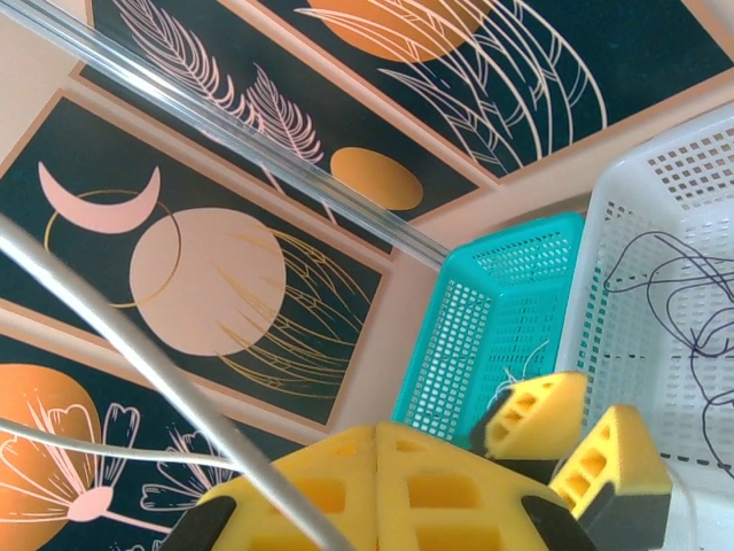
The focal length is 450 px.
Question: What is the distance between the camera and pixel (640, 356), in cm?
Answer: 46.2 cm

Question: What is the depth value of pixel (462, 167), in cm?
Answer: 69.3 cm

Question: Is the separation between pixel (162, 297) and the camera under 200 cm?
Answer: yes

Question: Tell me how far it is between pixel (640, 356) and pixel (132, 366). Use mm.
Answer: 676 mm

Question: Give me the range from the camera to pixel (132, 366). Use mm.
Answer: 683 mm

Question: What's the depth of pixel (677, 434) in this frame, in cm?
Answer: 41.7 cm

